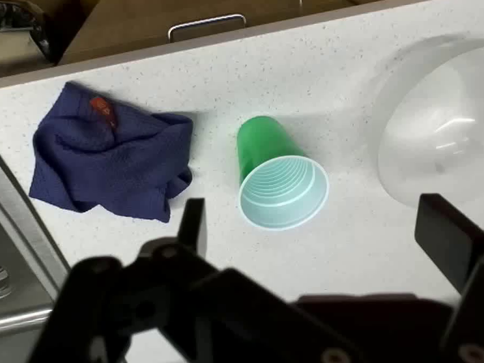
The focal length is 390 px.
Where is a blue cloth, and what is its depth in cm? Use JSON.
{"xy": [116, 169], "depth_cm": 41.0}
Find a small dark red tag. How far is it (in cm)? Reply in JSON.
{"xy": [102, 107], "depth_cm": 39.8}
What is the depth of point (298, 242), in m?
0.593
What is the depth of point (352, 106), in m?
0.477
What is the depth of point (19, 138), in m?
0.431
